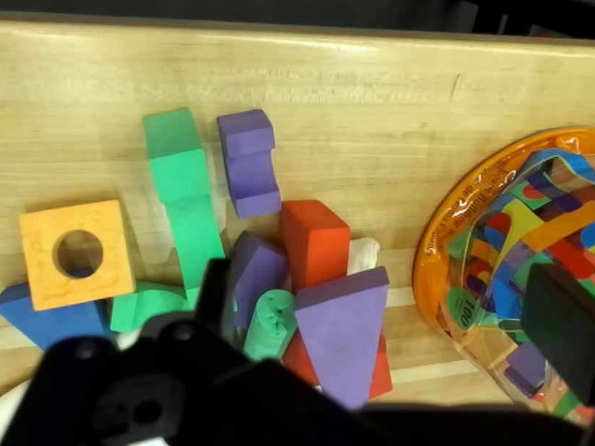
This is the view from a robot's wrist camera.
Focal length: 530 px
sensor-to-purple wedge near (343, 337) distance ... 40.4 centimetres
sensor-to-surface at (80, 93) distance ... 37.9 centimetres
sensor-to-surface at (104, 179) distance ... 41.9 centimetres
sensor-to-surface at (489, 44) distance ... 45.8 centimetres
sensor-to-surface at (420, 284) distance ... 57.3 centimetres
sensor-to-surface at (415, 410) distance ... 9.3 centimetres
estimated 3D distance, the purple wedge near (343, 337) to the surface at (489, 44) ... 27.7 centimetres
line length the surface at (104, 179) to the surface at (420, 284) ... 33.9 centimetres
